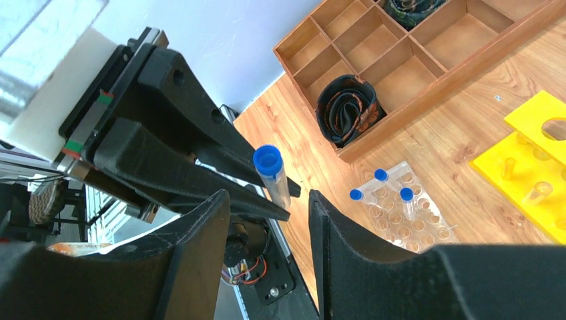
The depth at the brown wooden divided tray at pixel [417, 63] is forty-two centimetres.
The lateral correction needed for the brown wooden divided tray at pixel [417, 63] is to the right.
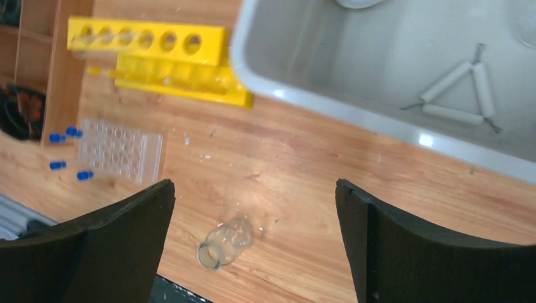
The depth at the pale plastic bin at pixel [347, 62] is thirty-two centimetres.
The lateral correction needed for the pale plastic bin at pixel [347, 62] is to the right.
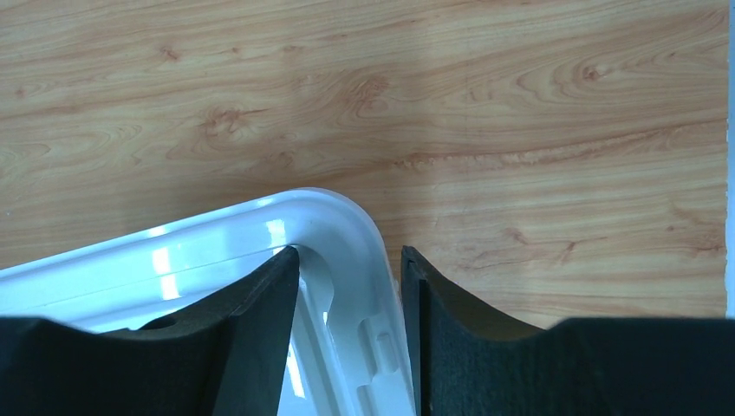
The depth at the pale plastic bin at pixel [106, 286] is fifteen centimetres.
The lateral correction needed for the pale plastic bin at pixel [106, 286] is to the left.
